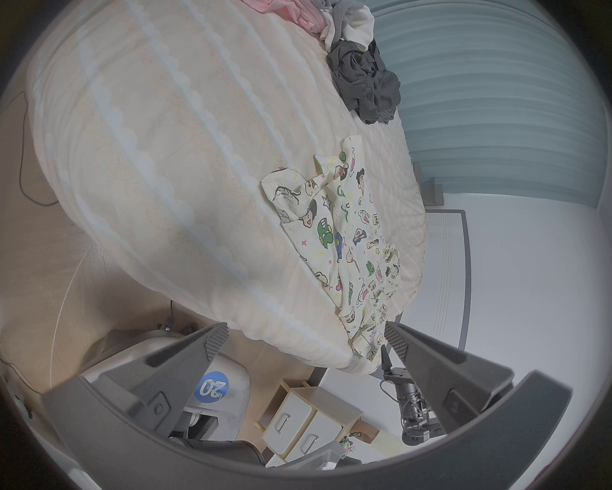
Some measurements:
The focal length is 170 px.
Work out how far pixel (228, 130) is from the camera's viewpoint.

14.7 centimeters

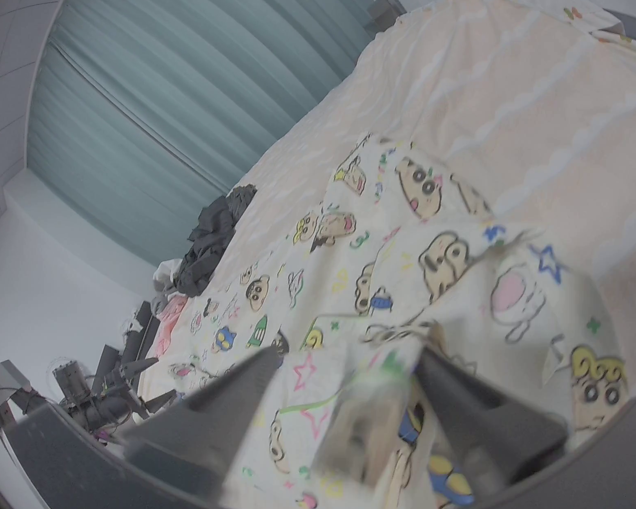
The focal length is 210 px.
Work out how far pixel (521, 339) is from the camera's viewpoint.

7.9 centimeters

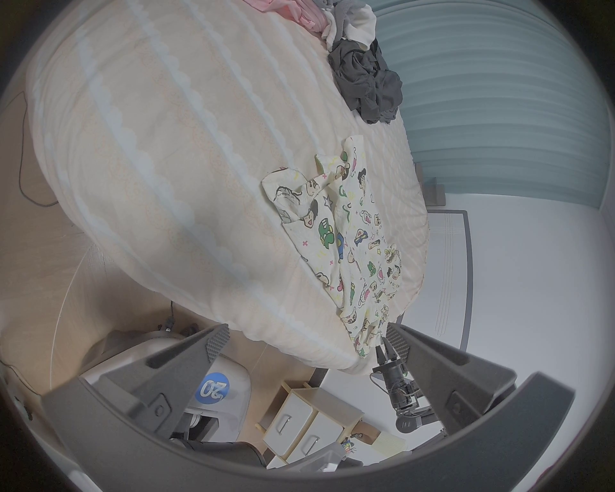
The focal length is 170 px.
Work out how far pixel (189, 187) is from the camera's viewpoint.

12.6 centimeters

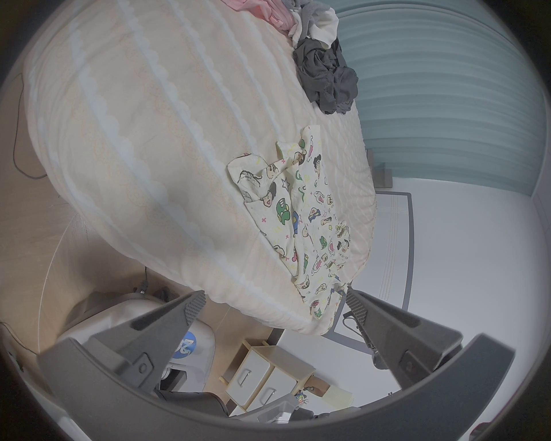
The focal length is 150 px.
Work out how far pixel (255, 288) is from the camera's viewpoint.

25.9 centimeters

